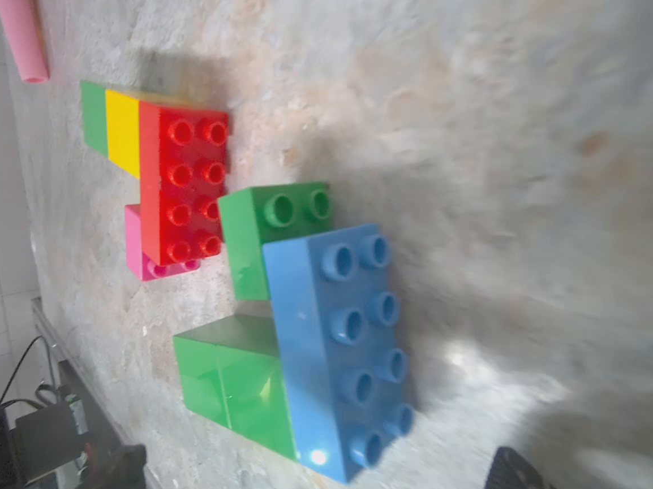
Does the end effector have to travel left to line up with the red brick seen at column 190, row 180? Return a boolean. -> True
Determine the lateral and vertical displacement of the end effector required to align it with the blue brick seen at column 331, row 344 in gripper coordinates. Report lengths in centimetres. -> Right: 0.4 cm, then up: 2.3 cm
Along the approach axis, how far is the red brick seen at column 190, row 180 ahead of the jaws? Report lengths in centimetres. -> About 9.4 cm
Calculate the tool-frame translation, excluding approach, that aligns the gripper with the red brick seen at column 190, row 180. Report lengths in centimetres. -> Left: 5.4 cm, then up: 3.8 cm
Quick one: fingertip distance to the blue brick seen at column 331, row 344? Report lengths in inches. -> About 1.1 in
